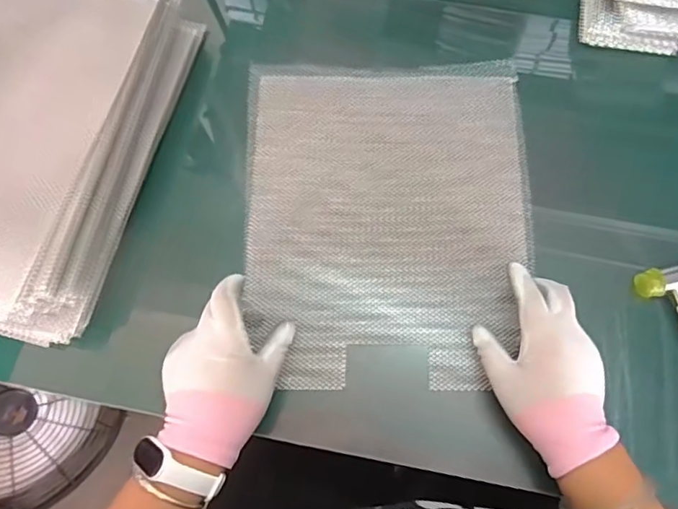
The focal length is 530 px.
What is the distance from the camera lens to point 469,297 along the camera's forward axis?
499 millimetres

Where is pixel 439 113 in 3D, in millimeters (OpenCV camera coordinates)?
(104, -144, 540)

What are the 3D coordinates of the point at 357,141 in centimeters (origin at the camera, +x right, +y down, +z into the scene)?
(1.9, -11.2, 53.1)

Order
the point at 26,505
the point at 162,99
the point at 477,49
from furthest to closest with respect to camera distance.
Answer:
the point at 26,505
the point at 477,49
the point at 162,99

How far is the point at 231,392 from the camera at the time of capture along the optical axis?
0.433 m

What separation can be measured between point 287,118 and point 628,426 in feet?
2.861

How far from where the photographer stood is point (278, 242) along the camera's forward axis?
0.503 meters

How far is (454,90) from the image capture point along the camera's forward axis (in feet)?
1.783

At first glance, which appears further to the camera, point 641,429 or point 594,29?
point 641,429

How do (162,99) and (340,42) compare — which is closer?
(162,99)

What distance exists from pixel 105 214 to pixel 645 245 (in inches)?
34.78

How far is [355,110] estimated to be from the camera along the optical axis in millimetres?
534

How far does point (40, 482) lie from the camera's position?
99.8 cm

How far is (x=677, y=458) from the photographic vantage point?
0.843 meters

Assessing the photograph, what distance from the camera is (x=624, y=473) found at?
39.2 cm

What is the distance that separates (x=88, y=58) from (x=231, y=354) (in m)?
0.363

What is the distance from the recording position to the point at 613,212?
979 millimetres

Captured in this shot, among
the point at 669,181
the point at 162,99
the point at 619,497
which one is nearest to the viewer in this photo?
the point at 619,497

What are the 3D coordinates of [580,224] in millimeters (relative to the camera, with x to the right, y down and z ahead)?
(483, -59, 1033)

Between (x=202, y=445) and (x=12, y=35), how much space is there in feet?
1.502

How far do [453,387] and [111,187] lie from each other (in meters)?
0.363

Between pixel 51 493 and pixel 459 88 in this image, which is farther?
pixel 51 493

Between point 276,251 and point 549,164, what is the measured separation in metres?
0.749
